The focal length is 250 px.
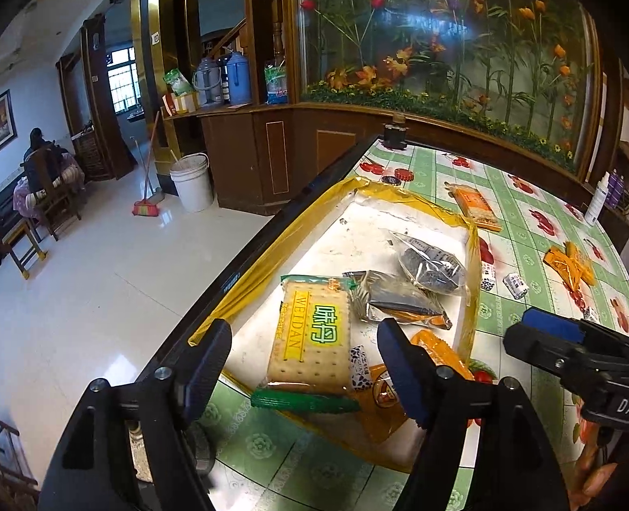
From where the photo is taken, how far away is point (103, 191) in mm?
2288

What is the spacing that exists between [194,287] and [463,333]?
1296 mm

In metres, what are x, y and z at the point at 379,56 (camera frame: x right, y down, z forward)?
(0.344, -1.011, 0.946)

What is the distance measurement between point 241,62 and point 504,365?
1.689 meters

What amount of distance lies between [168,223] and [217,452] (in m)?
1.885

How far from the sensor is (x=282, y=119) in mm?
1285

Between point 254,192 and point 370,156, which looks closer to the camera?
point 370,156

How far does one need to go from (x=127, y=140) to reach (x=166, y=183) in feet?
6.156

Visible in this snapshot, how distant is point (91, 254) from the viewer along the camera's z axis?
55.44 inches

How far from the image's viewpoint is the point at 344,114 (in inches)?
46.58

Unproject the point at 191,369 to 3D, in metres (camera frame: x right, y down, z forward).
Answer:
(-0.042, 0.039, 0.072)

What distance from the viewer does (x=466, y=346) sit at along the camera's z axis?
16.1 cm

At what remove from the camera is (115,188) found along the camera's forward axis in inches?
90.64

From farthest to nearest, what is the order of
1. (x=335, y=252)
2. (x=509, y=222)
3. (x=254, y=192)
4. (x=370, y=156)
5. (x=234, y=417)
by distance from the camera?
1. (x=254, y=192)
2. (x=370, y=156)
3. (x=509, y=222)
4. (x=335, y=252)
5. (x=234, y=417)

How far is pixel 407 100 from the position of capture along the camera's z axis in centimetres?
106.9

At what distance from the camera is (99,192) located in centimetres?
227.1

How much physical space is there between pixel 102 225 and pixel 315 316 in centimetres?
252.1

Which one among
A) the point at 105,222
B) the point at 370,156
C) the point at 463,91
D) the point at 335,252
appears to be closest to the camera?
the point at 335,252

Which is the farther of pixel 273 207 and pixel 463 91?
pixel 273 207

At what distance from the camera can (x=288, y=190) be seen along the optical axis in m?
1.611

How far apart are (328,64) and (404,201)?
1257mm

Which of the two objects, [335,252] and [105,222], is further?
[105,222]

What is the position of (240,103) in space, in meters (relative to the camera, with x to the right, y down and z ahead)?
(-0.452, -0.948, 1.303)
